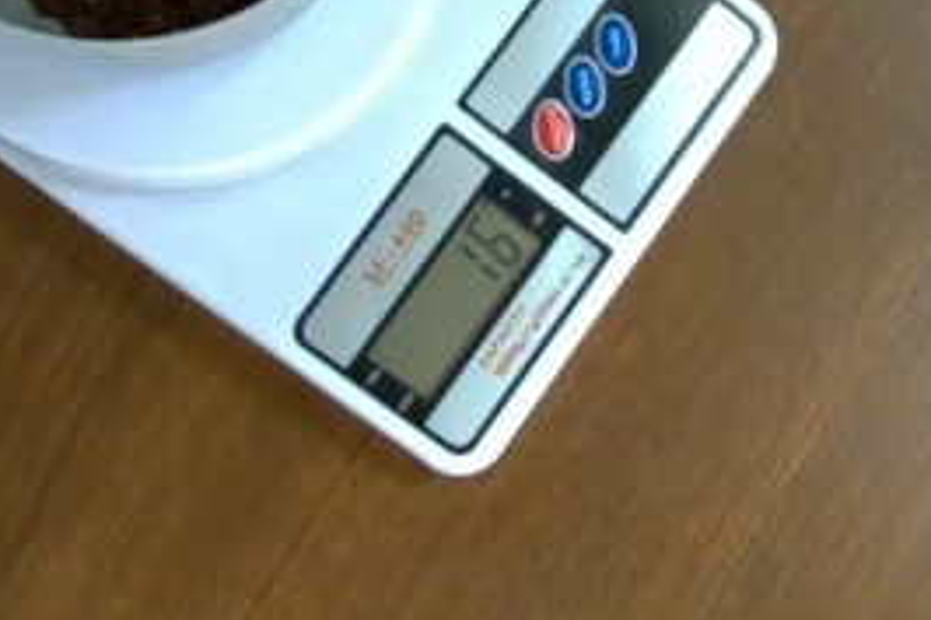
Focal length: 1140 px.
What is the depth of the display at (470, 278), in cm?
29.7
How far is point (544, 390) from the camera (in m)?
0.30
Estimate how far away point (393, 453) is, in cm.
31.2
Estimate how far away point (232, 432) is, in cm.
30.9
